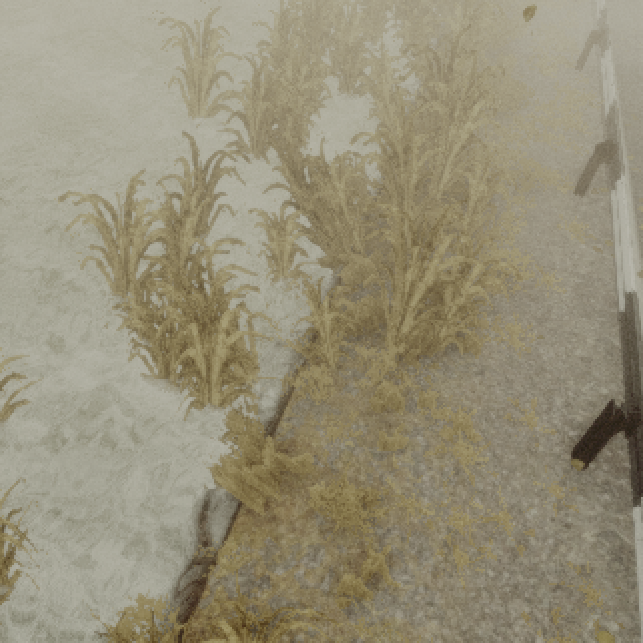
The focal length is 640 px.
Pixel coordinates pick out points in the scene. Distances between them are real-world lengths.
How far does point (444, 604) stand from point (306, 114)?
288 inches

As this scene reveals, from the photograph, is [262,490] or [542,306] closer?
[262,490]

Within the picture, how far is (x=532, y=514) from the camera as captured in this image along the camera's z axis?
5.85 meters

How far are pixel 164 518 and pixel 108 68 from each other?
27.2 feet

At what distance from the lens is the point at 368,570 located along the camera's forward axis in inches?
202

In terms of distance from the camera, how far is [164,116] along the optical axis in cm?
1036

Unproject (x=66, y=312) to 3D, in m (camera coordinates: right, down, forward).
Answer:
(-2.77, -0.13, 7.39)

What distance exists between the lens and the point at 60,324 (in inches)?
286

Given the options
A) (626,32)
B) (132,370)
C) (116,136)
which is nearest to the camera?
(132,370)

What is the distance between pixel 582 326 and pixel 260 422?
405cm

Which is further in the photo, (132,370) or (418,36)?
(418,36)

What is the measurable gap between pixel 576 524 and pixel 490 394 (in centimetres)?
151

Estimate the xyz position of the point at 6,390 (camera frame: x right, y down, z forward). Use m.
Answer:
(-3.02, 0.64, 6.63)

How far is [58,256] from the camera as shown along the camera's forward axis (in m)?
7.94

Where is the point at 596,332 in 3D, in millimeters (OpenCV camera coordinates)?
(3374, 125, 7549)

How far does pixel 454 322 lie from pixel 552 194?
13.4ft

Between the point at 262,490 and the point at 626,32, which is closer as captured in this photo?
the point at 262,490

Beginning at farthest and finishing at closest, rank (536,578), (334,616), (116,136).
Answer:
(116,136) → (536,578) → (334,616)

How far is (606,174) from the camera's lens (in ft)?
33.1

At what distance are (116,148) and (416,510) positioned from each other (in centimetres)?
689

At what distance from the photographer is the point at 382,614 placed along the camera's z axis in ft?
16.8

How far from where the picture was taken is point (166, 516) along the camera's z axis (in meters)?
5.94

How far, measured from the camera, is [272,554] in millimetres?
5396
